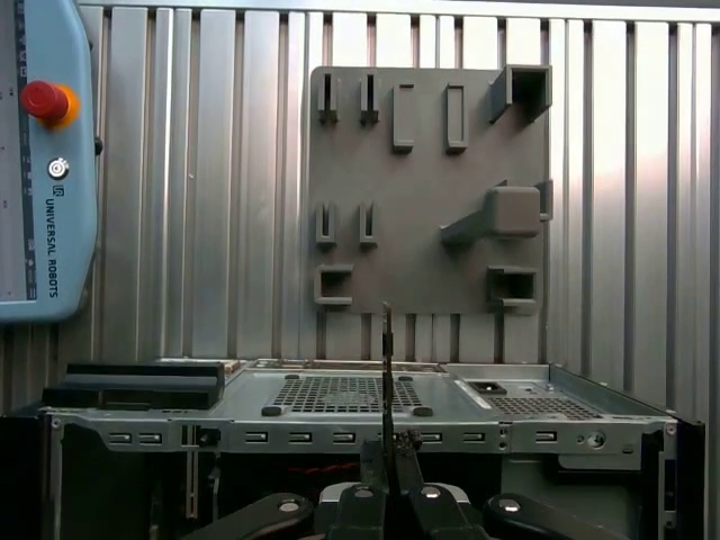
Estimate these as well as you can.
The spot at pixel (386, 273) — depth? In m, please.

It's roughly 0.391 metres from the lens.

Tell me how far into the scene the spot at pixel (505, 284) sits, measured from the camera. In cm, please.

The spot at pixel (505, 284) sits about 37.8 centimetres away.

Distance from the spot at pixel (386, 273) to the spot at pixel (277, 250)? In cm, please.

About 9.8 centimetres apart.

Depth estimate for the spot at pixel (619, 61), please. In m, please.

I'd say 0.403 metres.

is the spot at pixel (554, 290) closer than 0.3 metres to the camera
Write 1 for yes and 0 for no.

0

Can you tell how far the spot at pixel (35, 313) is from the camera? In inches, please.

Somewhere near 13.9 inches.

